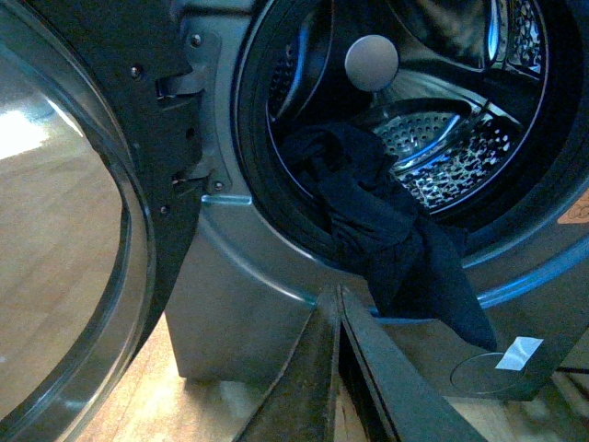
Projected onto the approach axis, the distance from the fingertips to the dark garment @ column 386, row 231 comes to 28 cm.
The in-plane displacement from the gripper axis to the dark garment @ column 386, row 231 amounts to 10 cm right and 15 cm down.
